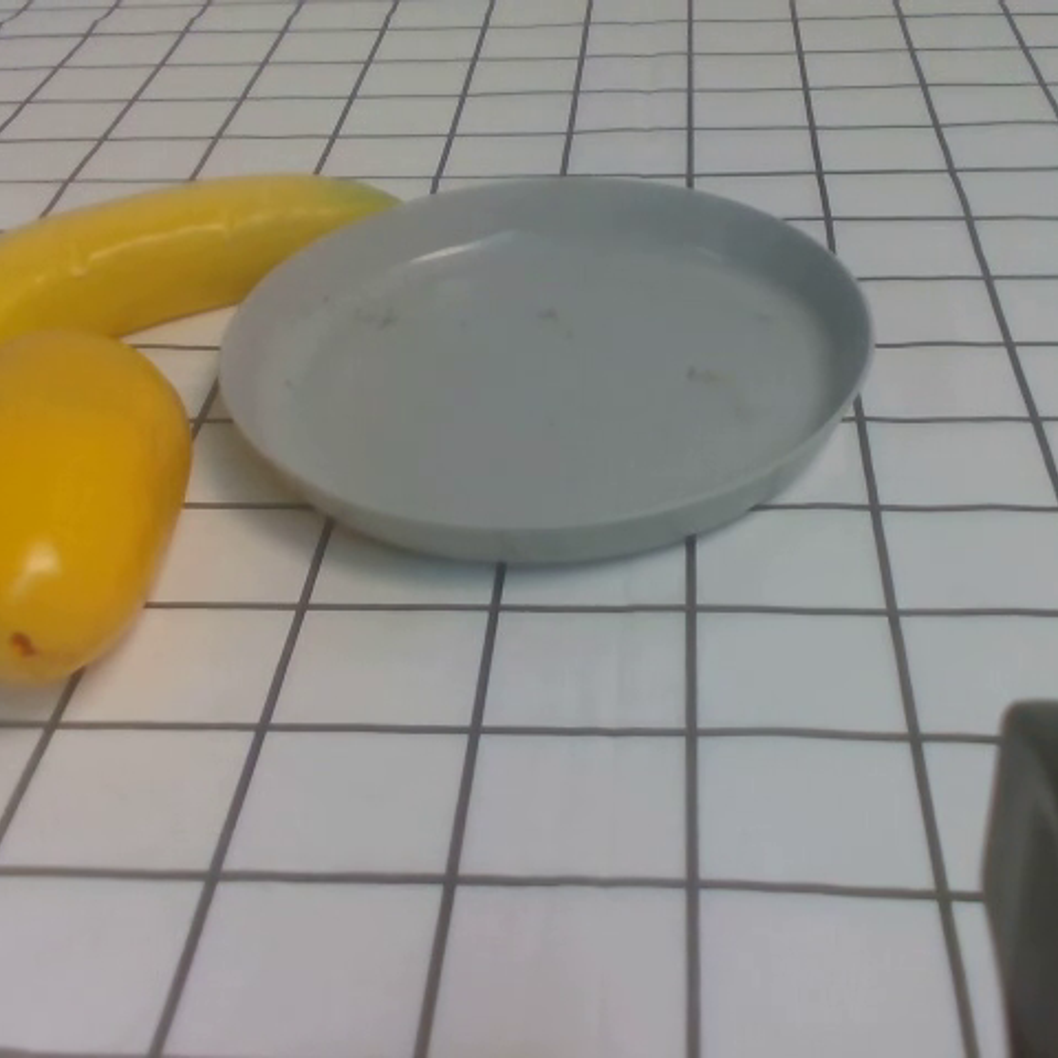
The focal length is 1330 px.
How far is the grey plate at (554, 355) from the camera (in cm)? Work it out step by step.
Physical span ≈ 18.8 cm
Opposite edges: (221, 372), (867, 372)
Span in the image = 867 - 221 = 646 px
Distance = focal length * physical span / span in the image = 1330 * 18.8 / 646 = 38.7 cm
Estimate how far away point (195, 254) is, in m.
0.43
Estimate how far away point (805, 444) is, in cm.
35.8
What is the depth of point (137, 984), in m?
0.26
